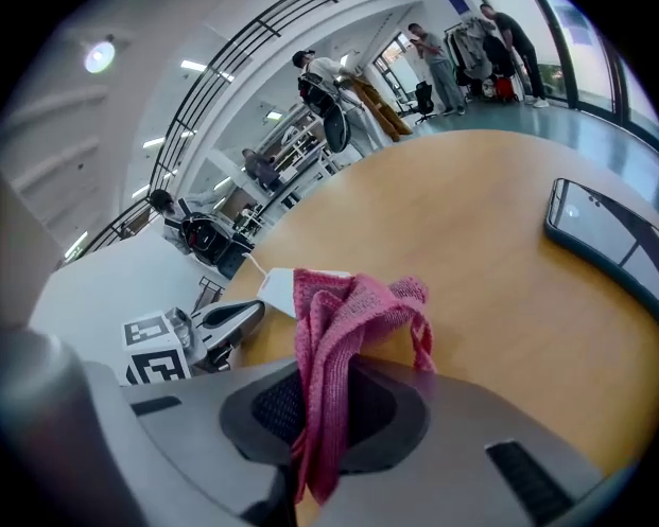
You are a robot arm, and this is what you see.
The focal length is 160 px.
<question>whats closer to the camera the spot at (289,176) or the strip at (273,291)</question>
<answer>the strip at (273,291)</answer>
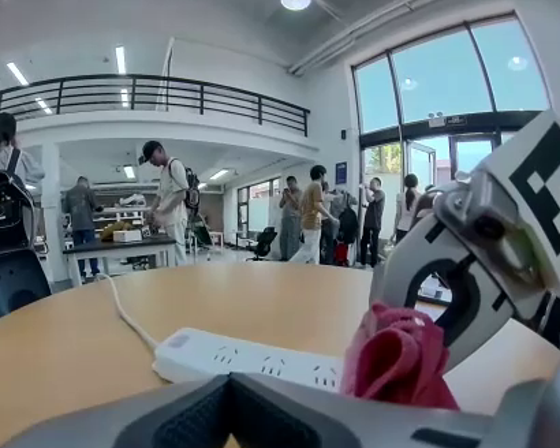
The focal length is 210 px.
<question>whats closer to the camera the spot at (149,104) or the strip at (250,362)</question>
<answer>the strip at (250,362)</answer>
